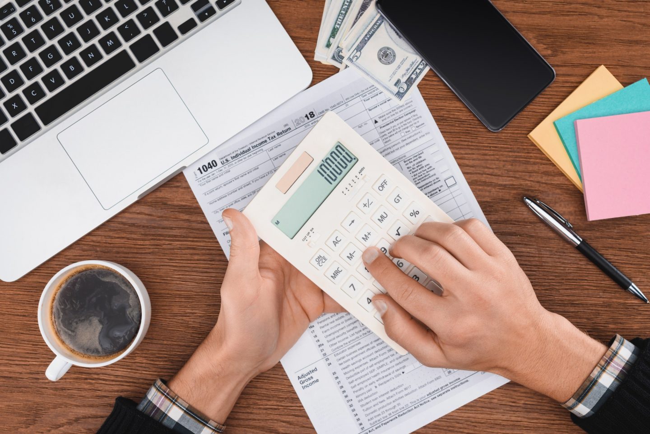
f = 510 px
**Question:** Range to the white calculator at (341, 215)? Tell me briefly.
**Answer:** Maybe 40.3 centimetres.

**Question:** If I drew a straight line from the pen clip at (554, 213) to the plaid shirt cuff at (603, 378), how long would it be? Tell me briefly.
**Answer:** Somewhere around 14.1 centimetres.

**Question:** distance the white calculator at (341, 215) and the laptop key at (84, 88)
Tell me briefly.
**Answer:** Around 23.0 centimetres, point to point.

